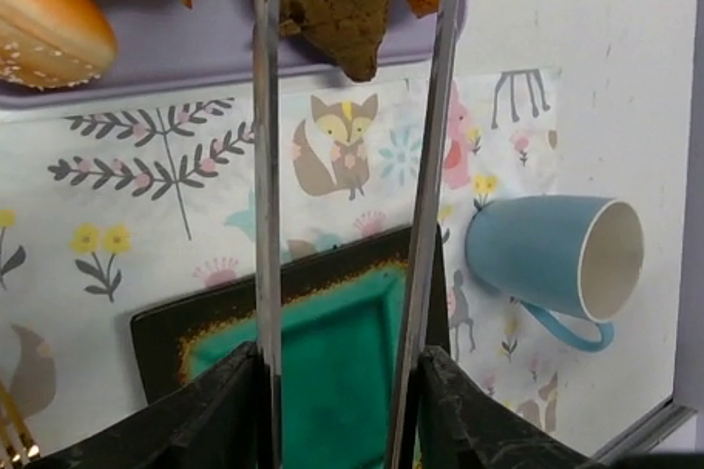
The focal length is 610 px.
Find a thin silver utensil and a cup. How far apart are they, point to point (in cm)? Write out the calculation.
Thin silver utensil: pixel (399, 462), depth ≈ 13.4 cm
Cup: pixel (567, 253), depth ≈ 37.9 cm
Difference across the image ≈ 13.5 cm
Depth difference = 37.9 - 13.4 = 24.5 cm
Straight-line distance = √(difference across the image² + depth difference²) = √(13.5² + 24.5²) = 28.0 cm
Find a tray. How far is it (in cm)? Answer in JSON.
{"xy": [176, 48], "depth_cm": 29.3}
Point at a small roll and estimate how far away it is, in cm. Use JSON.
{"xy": [11, 17], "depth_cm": 20.8}
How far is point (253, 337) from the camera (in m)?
0.341
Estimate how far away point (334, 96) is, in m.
0.356
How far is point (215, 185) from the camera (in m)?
0.320
